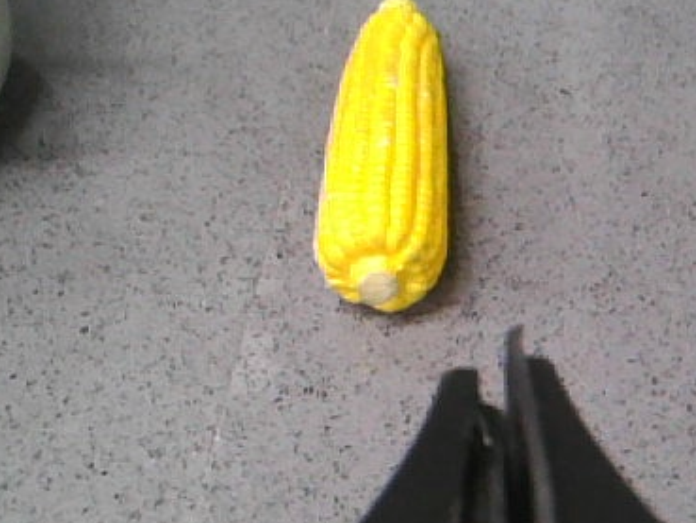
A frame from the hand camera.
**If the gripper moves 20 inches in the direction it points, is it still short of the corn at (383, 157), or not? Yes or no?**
no

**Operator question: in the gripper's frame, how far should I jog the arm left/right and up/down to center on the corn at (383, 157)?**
left 1.6 inches, down 1.6 inches

